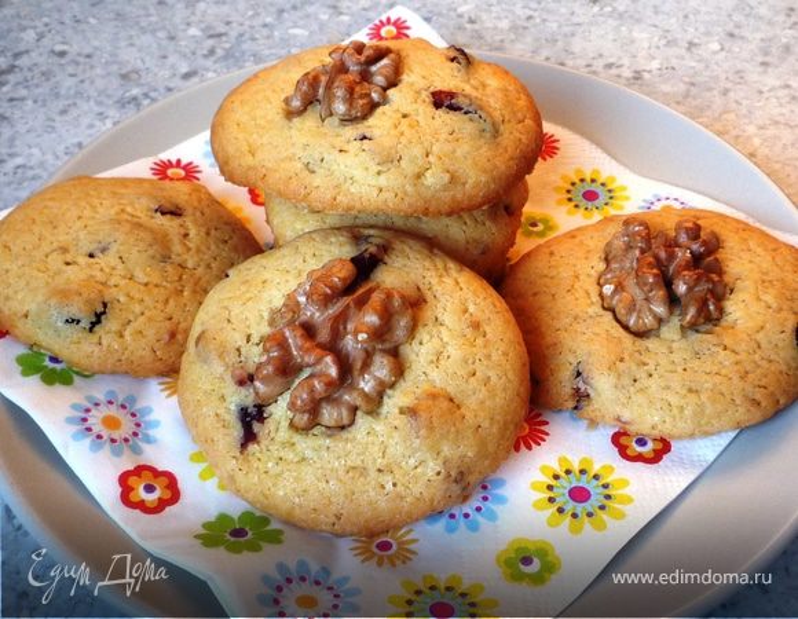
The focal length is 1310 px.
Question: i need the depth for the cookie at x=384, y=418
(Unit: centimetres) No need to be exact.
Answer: Approximately 26 centimetres

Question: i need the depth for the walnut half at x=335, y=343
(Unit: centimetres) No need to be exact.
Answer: Approximately 26 centimetres

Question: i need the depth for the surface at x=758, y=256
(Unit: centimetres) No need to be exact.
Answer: Approximately 29 centimetres

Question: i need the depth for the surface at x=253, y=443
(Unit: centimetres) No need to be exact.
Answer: Approximately 26 centimetres

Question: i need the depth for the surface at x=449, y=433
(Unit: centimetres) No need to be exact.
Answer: Approximately 26 centimetres

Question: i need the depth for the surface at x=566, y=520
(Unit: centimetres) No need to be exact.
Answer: Approximately 26 centimetres

